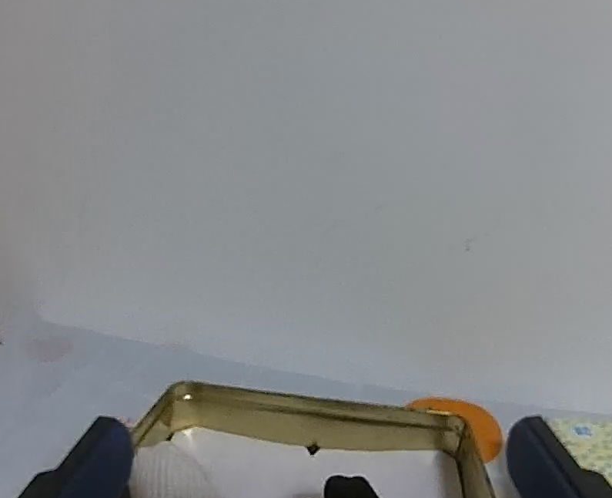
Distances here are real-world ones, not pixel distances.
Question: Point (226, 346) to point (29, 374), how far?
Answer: roughly 196 mm

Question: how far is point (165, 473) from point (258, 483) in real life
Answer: roughly 71 mm

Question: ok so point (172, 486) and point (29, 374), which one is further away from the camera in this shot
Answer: I think point (29, 374).

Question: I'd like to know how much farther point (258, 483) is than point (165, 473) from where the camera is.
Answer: It's 49 mm farther away.

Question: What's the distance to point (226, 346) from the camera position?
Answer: Looks like 452 mm.

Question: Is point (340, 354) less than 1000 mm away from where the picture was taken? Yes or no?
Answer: Yes.

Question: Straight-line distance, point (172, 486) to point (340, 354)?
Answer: Looks like 245 mm.

